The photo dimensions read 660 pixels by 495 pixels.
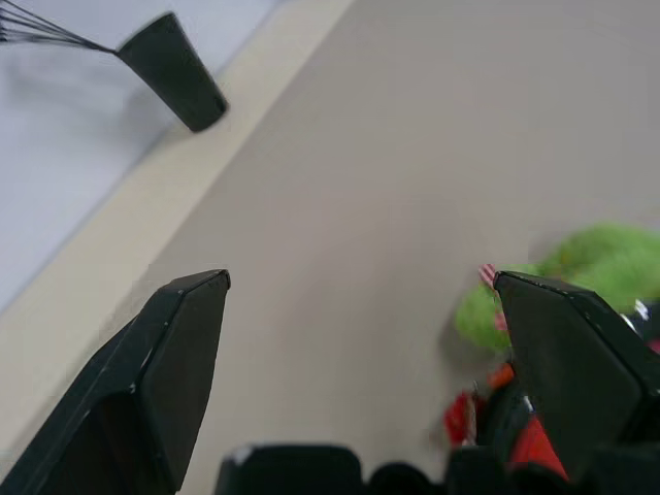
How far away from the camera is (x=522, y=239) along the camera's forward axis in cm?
21.5

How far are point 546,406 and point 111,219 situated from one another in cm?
53.9

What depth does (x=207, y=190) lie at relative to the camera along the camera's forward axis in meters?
0.431

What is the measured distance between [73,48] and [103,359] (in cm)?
57.8

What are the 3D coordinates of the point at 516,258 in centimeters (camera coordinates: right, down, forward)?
(9.7, 0.4, 21.0)

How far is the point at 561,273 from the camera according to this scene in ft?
0.586

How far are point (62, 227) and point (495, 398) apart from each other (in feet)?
1.802

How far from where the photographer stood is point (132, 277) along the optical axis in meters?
0.390

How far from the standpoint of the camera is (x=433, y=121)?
31.8 cm

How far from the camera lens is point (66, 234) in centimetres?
51.9

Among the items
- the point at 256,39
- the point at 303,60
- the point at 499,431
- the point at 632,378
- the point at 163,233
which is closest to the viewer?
the point at 632,378

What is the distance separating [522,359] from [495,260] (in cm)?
13.2

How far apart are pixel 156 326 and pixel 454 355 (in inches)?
6.19

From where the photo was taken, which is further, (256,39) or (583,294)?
(256,39)

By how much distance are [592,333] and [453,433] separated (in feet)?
0.368

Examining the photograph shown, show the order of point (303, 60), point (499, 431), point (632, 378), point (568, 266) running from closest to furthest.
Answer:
point (632, 378) → point (499, 431) → point (568, 266) → point (303, 60)

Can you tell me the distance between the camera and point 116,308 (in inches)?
14.59

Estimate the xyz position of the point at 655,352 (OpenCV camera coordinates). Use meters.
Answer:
(0.051, 0.016, 0.063)

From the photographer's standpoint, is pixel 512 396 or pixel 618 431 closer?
pixel 618 431

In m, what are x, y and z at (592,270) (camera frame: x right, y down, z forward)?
(0.104, 0.008, 0.160)

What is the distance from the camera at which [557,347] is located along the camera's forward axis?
77 mm

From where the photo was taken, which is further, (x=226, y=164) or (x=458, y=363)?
(x=226, y=164)

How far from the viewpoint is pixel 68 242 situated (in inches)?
20.50
